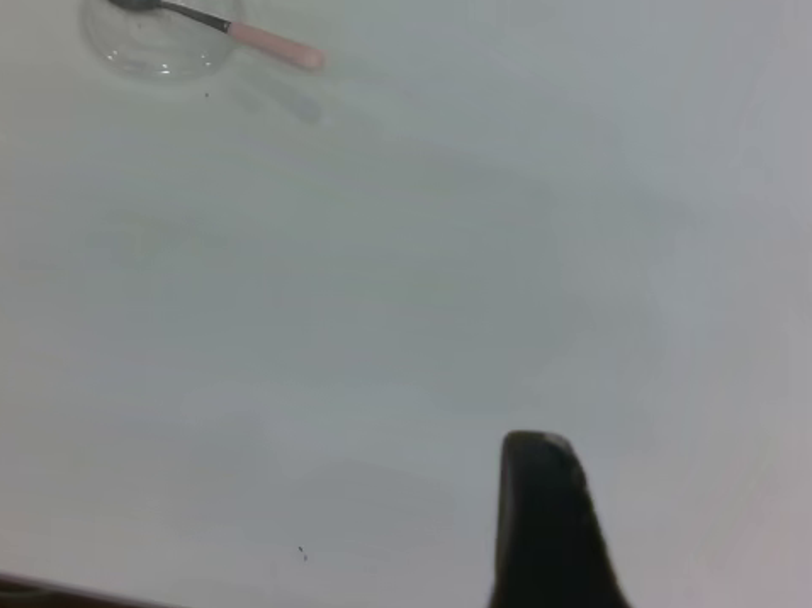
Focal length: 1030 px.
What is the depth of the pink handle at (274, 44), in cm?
57.7
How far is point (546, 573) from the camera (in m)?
0.093
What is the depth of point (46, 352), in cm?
47.5
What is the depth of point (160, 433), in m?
0.462
